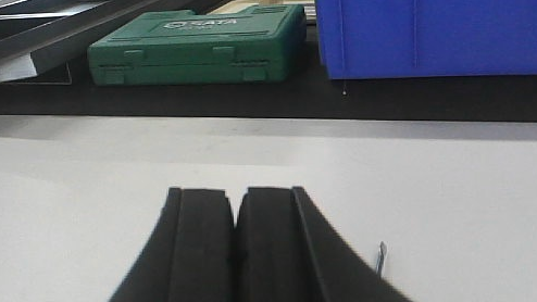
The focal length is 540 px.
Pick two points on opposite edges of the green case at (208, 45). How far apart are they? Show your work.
True size ≈ 37.0 cm
Endpoints: (88, 51), (304, 41)
Size in pixels = √((304 - 88)² + (51 - 41)²) = 216 px
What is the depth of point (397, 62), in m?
0.776
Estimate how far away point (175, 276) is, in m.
0.087
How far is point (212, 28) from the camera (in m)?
0.922
